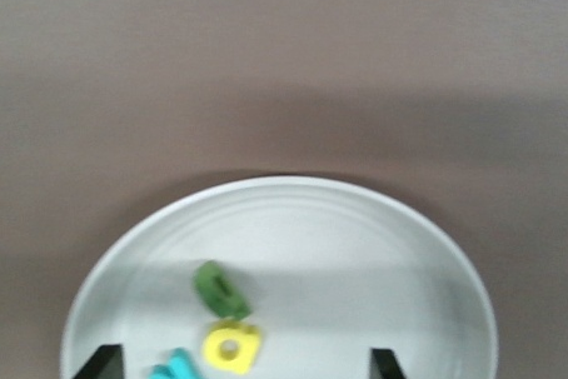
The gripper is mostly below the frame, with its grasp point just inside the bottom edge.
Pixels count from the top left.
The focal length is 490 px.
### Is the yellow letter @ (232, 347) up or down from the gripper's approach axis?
down

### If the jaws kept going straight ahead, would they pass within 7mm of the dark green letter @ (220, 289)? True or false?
false

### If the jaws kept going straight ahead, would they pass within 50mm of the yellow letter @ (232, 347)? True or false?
true

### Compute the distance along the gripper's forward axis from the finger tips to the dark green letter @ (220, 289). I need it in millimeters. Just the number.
62

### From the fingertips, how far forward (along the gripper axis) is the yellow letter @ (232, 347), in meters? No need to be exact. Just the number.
0.07

